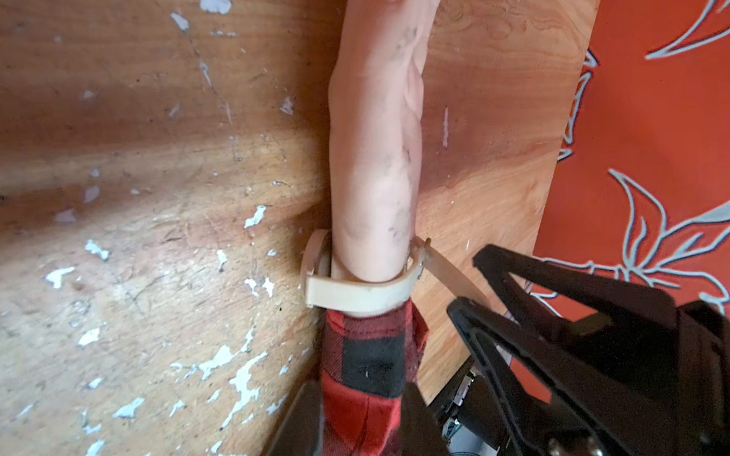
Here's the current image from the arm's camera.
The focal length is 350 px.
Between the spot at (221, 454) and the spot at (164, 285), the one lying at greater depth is the spot at (221, 454).
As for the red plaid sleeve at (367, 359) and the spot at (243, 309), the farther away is the red plaid sleeve at (367, 359).
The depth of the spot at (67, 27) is 3.2 in.
